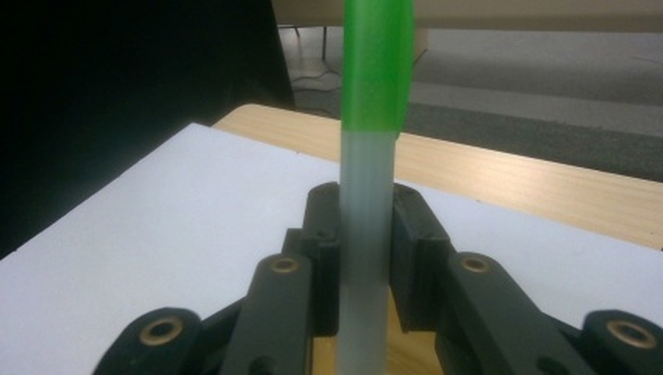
How far back from the lens is the surface at x=523, y=283 (cm)? Answer: Depth: 23 centimetres.
Camera-to-surface at x=488, y=238 range (cm)? Answer: Roughly 26 centimetres from the viewpoint.
Tell me how far into the scene the green cap at x=376, y=64 sits, measured from the camera. Measure in cm. Answer: 8 centimetres, roughly.
the depth at the surface at x=532, y=232 (cm)? Answer: 26 centimetres from the camera.
Please estimate how far the green cap at x=376, y=64 lies from the surface at x=225, y=17. Measure in cm. Answer: The distance is about 110 centimetres.
If I'm looking through this camera, how far away is the surface at x=523, y=89 (cm)? Answer: The surface at x=523, y=89 sits about 158 centimetres away.
